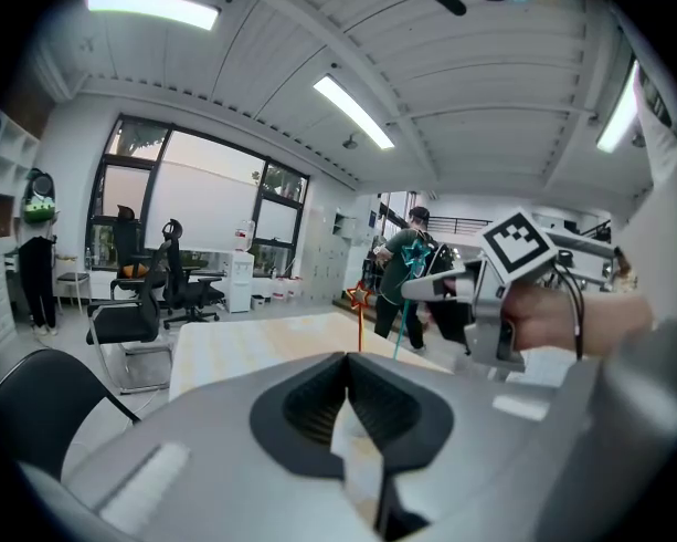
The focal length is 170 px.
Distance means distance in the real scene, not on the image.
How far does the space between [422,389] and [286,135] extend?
3.396 m

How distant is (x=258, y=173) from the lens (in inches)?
100.03

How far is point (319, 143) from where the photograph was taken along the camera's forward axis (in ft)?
8.138

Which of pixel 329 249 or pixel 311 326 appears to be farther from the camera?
pixel 329 249

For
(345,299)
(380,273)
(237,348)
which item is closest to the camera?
(237,348)

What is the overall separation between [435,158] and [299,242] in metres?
2.908

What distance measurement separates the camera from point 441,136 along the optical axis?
1684 mm

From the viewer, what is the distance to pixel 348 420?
0.669ft

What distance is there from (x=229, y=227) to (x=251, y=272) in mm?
957

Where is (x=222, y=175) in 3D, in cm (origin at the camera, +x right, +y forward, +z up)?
(-185.9, 213.9, 151.9)

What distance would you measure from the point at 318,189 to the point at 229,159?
1.744m

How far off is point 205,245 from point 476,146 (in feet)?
14.075

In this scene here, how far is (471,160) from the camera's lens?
1921mm

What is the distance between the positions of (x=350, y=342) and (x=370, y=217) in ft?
14.703

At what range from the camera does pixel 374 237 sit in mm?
4845

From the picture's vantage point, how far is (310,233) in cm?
303.0

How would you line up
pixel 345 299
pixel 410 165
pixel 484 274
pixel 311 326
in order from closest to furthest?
pixel 484 274 → pixel 311 326 → pixel 410 165 → pixel 345 299

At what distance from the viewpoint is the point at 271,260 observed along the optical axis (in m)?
3.169

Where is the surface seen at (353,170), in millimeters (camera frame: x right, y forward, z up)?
(332, 3336, 2211)

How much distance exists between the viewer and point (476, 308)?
0.144 metres

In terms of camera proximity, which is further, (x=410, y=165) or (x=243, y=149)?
(x=410, y=165)

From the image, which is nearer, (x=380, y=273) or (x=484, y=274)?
(x=484, y=274)

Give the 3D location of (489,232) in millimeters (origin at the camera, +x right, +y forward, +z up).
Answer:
(168, 143, 42)
